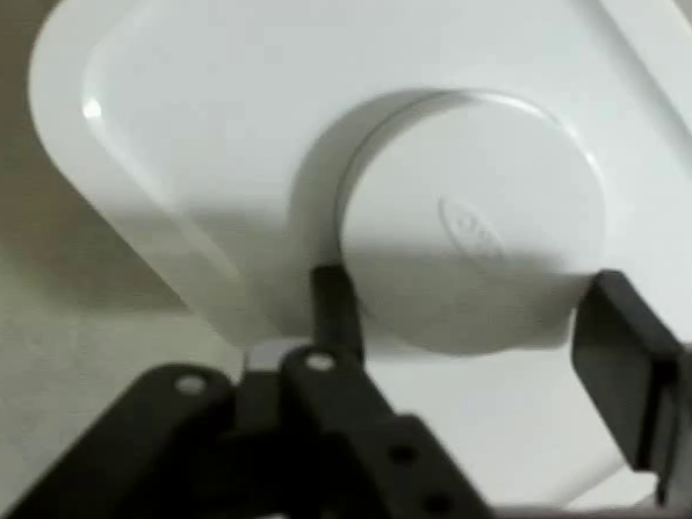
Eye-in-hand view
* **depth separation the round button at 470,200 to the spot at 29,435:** 173 mm
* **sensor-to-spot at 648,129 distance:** 166 mm
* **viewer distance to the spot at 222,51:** 154 mm
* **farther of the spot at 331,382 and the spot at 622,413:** The spot at 622,413
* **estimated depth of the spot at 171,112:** 158 mm
